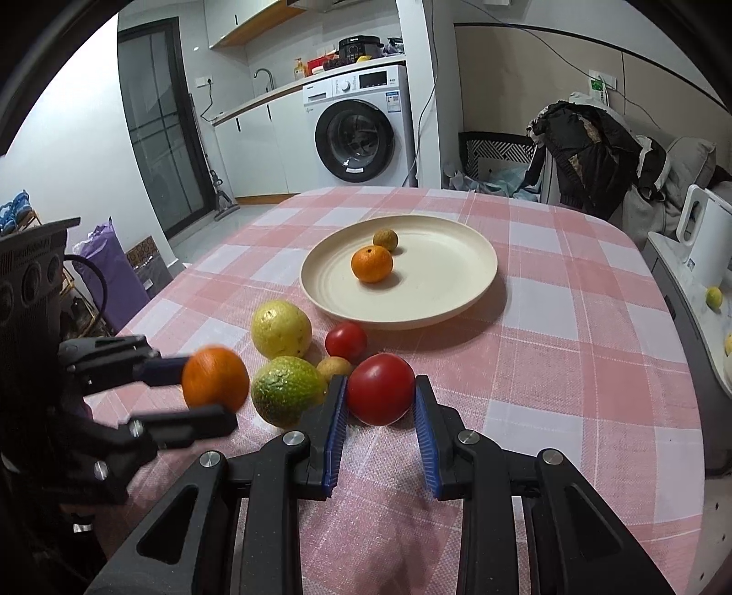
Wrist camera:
the big tomato at pixel (381,388), width
(Unit: m)
0.027m

how far away is the big tomato at pixel (381,388) from the tablecloth at pixel (572,366)
(Unit: m)
0.165m

